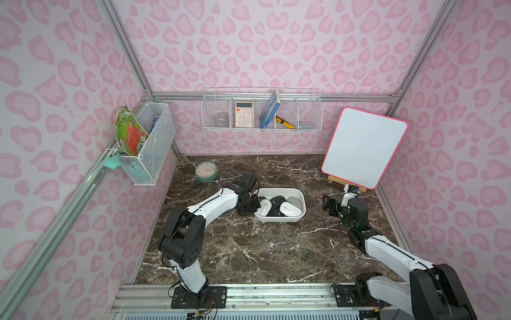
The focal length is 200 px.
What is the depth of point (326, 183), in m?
1.091
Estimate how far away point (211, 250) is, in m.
0.867
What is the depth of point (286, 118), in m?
1.072
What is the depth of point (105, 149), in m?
0.704
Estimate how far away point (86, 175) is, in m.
0.633
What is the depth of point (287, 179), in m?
1.113
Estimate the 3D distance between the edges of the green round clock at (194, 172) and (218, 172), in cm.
13.4
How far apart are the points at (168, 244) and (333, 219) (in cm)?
73.9
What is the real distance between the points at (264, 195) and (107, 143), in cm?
68.8
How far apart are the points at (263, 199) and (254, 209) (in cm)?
16.5
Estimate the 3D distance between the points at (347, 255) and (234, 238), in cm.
49.4
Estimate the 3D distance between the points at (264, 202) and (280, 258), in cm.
25.3
